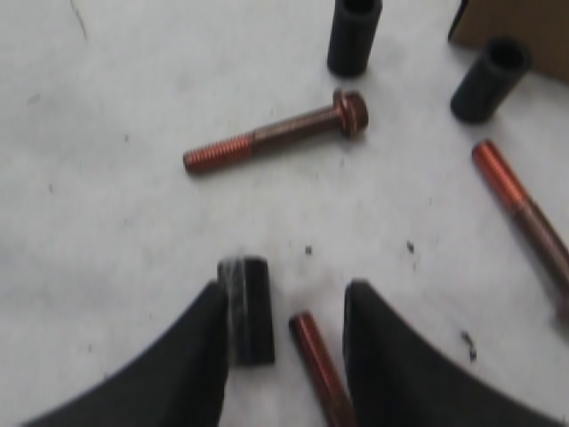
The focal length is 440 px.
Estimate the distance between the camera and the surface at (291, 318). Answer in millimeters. 148
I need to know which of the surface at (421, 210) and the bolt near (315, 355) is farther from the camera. surface at (421, 210)
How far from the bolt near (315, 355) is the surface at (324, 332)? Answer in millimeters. 10
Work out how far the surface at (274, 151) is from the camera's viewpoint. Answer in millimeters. 172
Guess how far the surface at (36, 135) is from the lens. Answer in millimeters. 173
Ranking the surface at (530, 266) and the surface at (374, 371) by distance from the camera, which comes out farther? surface at (530, 266)
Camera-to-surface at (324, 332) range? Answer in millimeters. 149
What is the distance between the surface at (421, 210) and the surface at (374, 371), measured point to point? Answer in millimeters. 88
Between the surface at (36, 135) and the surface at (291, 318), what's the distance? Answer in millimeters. 123
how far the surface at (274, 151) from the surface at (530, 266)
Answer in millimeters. 104
